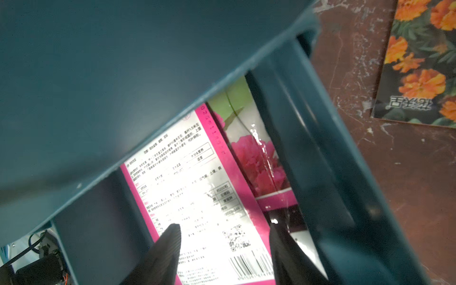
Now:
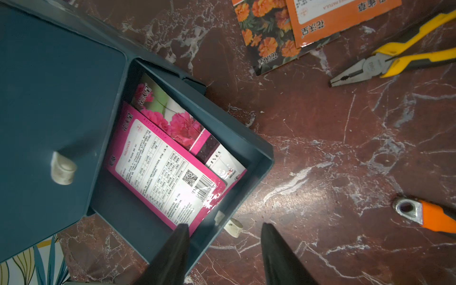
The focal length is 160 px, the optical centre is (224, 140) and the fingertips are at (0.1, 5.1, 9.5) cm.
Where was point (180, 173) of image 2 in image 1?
[222, 221]
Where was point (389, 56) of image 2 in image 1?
out of view
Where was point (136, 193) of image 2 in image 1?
[138, 201]
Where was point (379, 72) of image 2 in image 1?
out of view
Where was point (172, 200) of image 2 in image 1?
[189, 248]
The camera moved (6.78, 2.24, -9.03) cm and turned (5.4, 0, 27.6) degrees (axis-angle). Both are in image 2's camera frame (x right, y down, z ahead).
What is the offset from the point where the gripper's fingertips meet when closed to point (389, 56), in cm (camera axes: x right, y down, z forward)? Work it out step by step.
Same point in image 1: out of view, so can't triangulate
Depth by eye ≈ 18.0 cm
Right of the camera ≈ 18.6 cm
Down from the camera ≈ -8.8 cm
From the fingertips = (right, down, depth) - fingertips = (18.6, -8.8, 18.0) - (0.1, 5.1, 9.5) = (18.5, -13.9, 8.5) cm
If I closed now, would that point be between the fingertips? no
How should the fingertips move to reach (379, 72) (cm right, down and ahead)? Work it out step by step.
Same point in image 1: out of view, so can't triangulate
Depth by eye ≈ 18.4 cm
Right of the camera ≈ 18.0 cm
Down from the camera ≈ -7.3 cm
From the fingertips = (right, down, depth) - fingertips = (18.0, -7.3, 18.4) - (0.1, 5.1, 9.5) = (17.9, -12.4, 8.9) cm
If I closed now, would that point be between the fingertips? no
